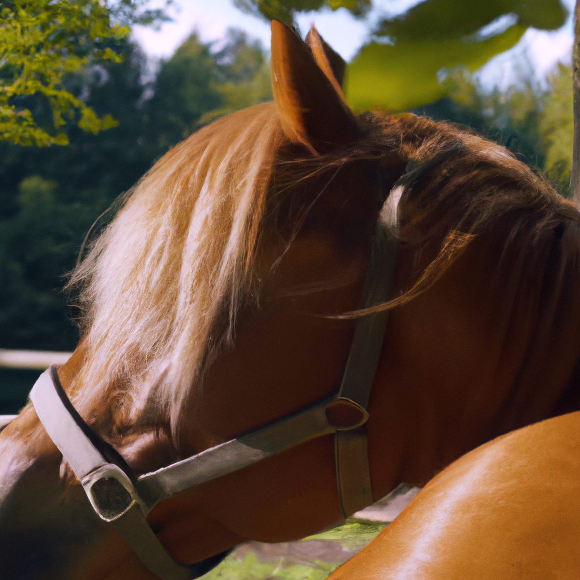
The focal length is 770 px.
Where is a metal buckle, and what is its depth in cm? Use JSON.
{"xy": [111, 492], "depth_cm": 66.5}
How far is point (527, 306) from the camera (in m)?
0.635
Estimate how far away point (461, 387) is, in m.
0.643
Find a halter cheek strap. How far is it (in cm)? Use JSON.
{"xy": [364, 376], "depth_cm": 64.6}
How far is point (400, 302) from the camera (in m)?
0.630
